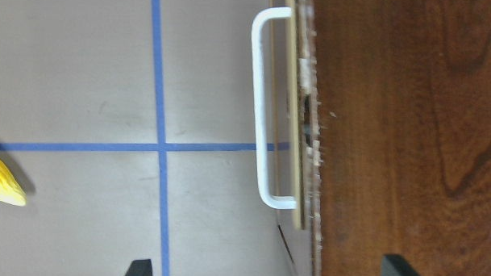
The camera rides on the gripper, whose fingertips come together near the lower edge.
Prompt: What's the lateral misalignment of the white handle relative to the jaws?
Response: 18 mm right

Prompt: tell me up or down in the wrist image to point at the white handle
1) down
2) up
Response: 2

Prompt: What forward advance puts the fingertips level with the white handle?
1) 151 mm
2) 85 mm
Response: 1

